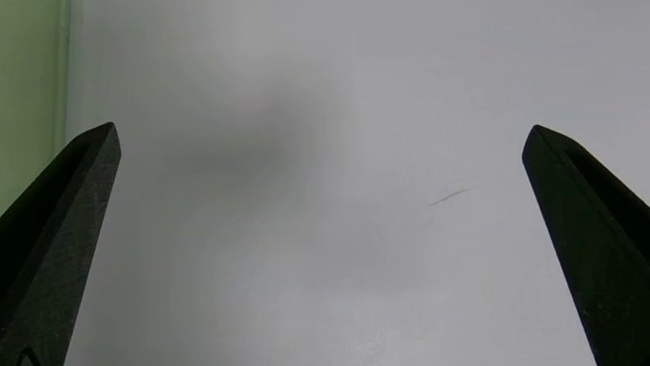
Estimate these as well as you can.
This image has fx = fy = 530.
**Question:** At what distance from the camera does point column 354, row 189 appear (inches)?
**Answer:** 11 in from the camera.

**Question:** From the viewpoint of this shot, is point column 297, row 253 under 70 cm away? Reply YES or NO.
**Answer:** YES

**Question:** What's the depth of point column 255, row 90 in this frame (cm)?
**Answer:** It's roughly 28 cm from the lens.

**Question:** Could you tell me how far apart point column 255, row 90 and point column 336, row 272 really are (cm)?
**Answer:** They're about 10 cm apart.

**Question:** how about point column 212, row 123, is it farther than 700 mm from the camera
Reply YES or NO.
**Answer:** NO

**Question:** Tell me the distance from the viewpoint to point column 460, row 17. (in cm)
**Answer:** It's about 29 cm away.

